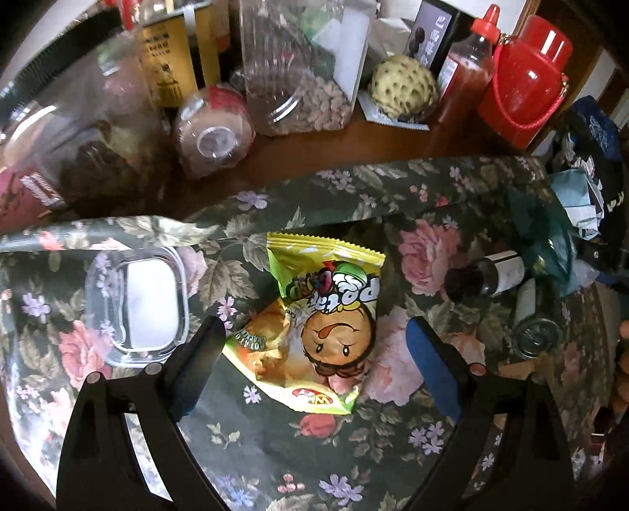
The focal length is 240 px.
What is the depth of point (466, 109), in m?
0.201
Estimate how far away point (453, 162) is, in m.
0.179
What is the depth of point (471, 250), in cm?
15.4
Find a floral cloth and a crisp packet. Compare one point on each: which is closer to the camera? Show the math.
Floral cloth: pixel (435, 215), depth ≈ 16.1 cm
Crisp packet: pixel (313, 339), depth ≈ 10.6 cm
Comparison: 10.6 < 16.1
Closer to the camera: crisp packet
